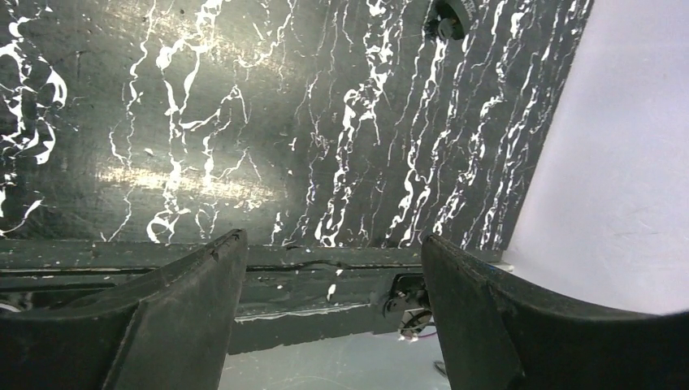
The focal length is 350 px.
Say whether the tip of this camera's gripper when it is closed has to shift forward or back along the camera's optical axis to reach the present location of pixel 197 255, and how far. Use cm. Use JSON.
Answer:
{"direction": "back", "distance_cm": 3.7}

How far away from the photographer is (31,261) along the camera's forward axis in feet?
1.027

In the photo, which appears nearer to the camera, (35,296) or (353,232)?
(35,296)

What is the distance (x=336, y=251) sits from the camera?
0.515m

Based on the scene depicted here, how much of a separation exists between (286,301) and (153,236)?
0.202 metres

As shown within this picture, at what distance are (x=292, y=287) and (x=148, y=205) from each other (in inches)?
8.72

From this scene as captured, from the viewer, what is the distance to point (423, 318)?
2.204 ft

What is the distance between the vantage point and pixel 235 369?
47.0cm

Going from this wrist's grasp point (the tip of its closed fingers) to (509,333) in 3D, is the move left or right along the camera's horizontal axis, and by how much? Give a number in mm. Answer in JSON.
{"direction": "right", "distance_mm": 39}

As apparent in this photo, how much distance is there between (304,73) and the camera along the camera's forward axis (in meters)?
0.405

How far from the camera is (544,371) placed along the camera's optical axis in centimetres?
6.3

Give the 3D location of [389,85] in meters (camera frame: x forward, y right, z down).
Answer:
(0.478, 0.070, -0.153)

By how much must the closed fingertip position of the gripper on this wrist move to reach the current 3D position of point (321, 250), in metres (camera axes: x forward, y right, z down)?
(0.350, -0.021, 0.056)

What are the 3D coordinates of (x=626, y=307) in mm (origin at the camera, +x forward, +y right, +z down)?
(639, 532, 201)

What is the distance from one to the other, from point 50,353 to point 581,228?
851 millimetres

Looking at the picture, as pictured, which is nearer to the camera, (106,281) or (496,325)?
(496,325)

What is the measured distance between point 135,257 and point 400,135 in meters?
0.373

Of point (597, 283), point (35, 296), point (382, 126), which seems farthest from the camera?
point (597, 283)

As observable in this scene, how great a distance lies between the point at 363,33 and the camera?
432mm

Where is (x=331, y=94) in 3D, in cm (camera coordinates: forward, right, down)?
(43.3, -0.8, -12.8)

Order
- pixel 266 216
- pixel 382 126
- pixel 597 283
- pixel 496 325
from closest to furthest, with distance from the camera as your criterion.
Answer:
1. pixel 496 325
2. pixel 266 216
3. pixel 382 126
4. pixel 597 283

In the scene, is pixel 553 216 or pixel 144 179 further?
pixel 553 216

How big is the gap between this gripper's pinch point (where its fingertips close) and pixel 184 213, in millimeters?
278

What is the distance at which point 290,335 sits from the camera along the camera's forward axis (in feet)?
1.664

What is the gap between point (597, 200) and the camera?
2.262 feet

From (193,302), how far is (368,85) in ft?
1.344

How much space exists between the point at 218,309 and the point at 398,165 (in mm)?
444
